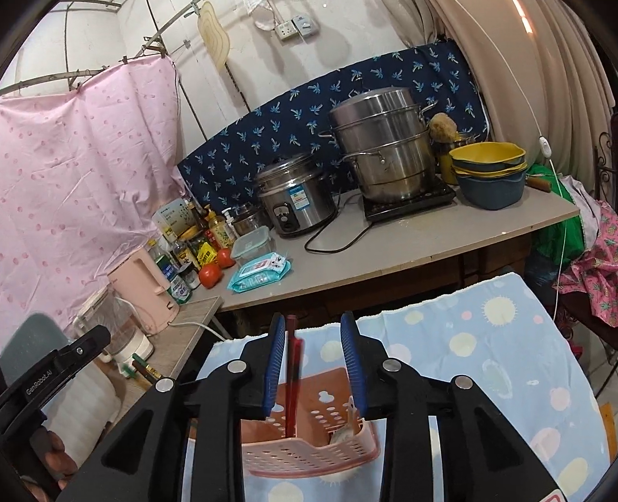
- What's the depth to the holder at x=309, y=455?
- 6.8 in
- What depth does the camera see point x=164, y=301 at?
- 25.1 in
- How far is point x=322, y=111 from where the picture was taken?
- 34.1 in
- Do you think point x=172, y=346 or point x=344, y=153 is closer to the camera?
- Point x=172, y=346
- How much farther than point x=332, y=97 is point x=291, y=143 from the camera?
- 5.2 in
